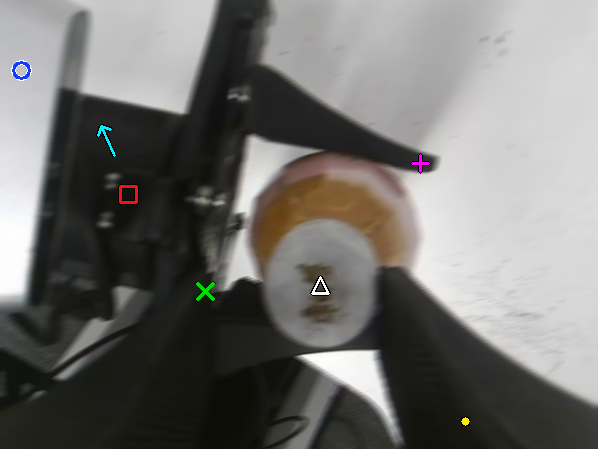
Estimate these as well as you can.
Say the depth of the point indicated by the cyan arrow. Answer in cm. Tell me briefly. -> Depth: 14.4cm.
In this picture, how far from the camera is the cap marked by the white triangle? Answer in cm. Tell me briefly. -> Depth: 11.1cm.
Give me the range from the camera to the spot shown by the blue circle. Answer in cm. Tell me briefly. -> Roughly 8.8cm.
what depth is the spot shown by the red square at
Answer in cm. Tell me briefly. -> 13.1cm.
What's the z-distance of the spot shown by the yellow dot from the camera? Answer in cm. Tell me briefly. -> Somewhere near 6.2cm.
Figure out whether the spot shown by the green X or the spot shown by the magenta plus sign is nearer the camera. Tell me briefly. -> That would be the spot shown by the green X.
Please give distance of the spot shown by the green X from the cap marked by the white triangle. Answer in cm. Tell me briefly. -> I get 2.7cm.
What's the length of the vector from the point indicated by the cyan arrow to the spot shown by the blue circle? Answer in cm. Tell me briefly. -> About 5.6cm.
